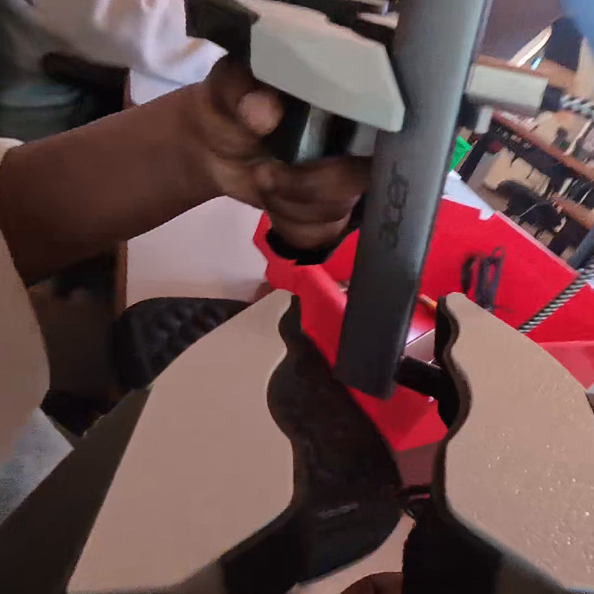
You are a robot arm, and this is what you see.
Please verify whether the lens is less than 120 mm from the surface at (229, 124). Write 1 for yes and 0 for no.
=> 0
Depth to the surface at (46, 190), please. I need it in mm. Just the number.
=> 311
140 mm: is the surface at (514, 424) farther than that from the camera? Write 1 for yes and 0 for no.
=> 0
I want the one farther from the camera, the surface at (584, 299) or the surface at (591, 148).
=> surface at (591, 148)
